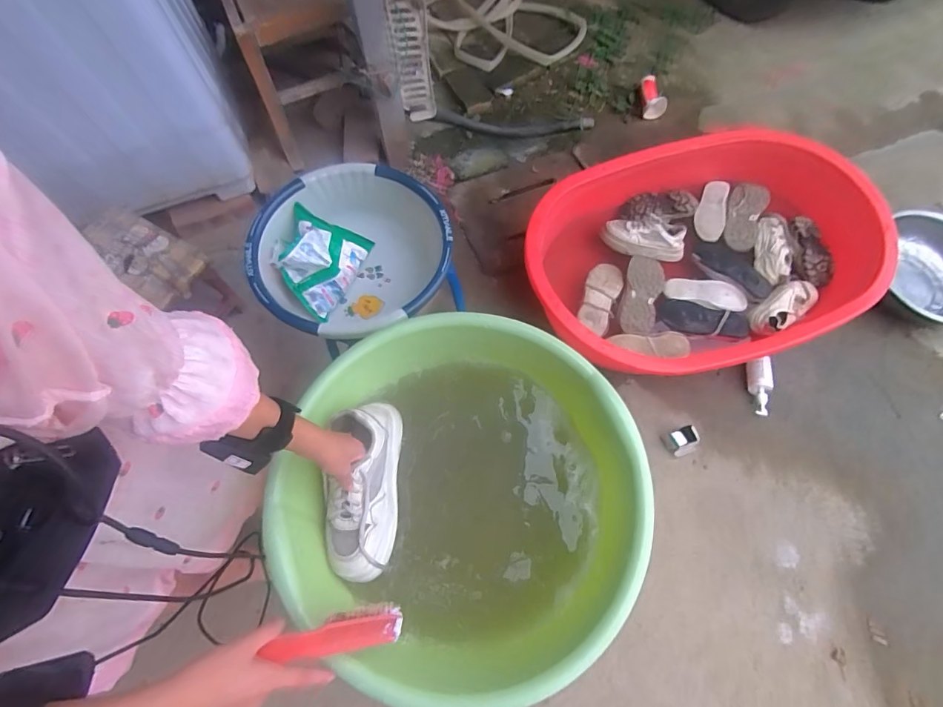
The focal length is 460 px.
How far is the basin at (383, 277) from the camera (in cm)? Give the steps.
Opposite edges: (244, 252), (453, 252)
Real span across the line of sight ~ 39.5 cm
Apparent span = 453 - 244 = 209 px
Distance from the camera = focal length * real span / apparent span = 460 * 39.5 / 209 = 86.9 cm
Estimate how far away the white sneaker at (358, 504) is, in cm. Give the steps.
Opposite edges: (366, 404), (355, 583)
Real span across the line of sight ~ 25.3 cm
Apparent span = sqrt((366 - 355)**2 + (583 - 404)**2) = 179 px
Distance from the camera = focal length * real span / apparent span = 460 * 25.3 / 179 = 65.0 cm
